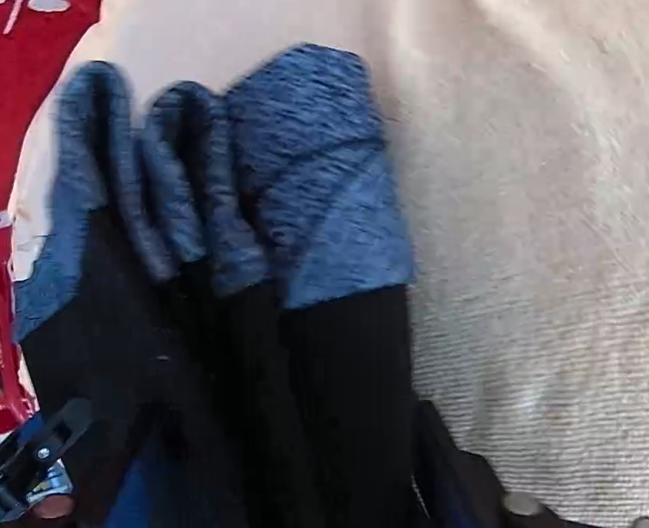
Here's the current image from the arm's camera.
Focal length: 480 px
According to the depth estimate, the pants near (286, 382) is 96 millimetres from the camera.
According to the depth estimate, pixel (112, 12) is 306 millimetres from the camera.
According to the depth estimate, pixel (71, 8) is 313 millimetres from the camera.
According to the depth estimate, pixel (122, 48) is 293 millimetres from the camera.
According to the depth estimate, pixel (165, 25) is 237 millimetres from the camera.
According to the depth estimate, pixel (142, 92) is 268 millimetres from the camera.
